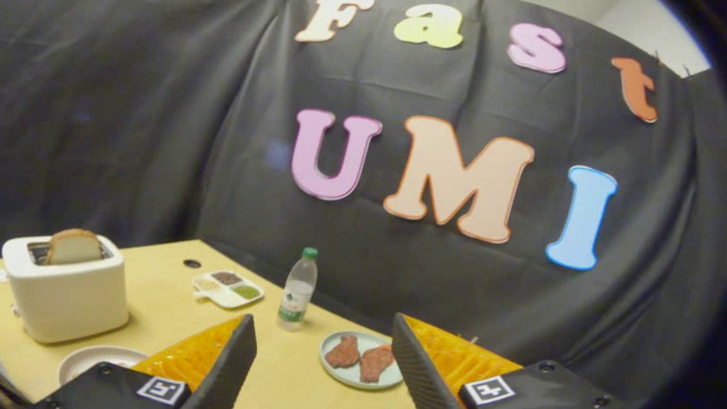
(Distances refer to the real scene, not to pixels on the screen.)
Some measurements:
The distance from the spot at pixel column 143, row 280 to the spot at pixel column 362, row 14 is 45.5 inches.
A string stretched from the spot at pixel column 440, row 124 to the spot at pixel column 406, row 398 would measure 28.7 inches.
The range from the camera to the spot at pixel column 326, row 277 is 32.7 inches.
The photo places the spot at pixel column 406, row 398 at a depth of 17.0 inches.
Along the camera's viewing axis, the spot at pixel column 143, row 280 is 20.6 inches out.
